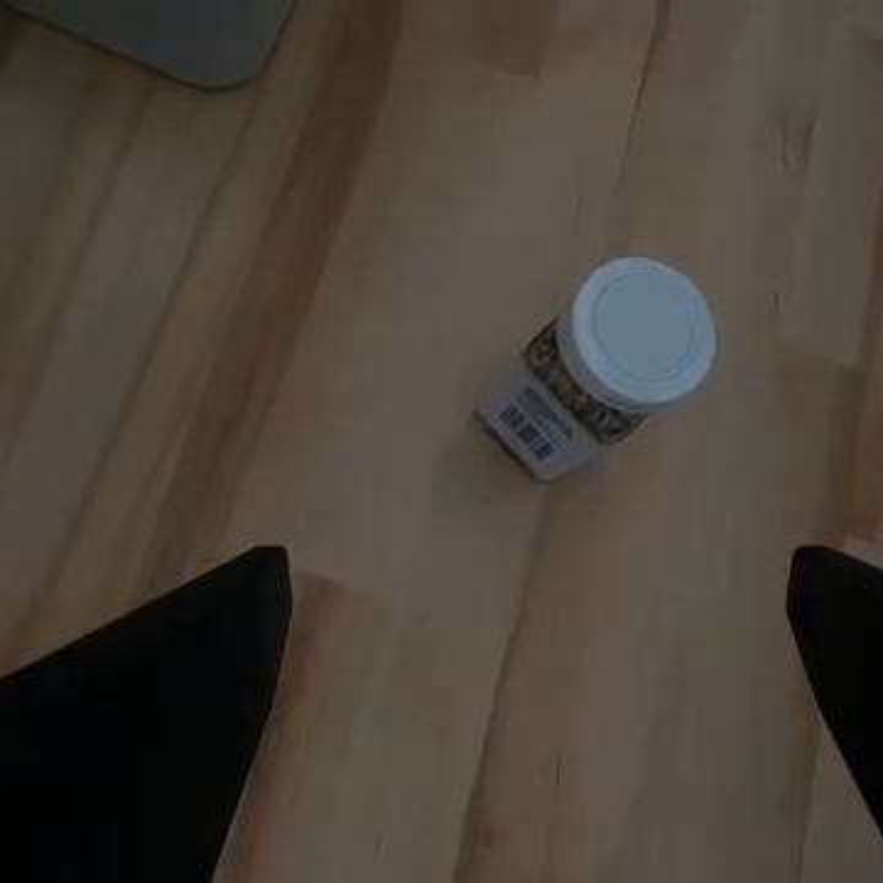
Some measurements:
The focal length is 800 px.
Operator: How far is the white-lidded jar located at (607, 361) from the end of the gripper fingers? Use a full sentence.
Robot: The straight-line distance between the gripper tips and the white-lidded jar located at (607, 361) is 12.5 cm.
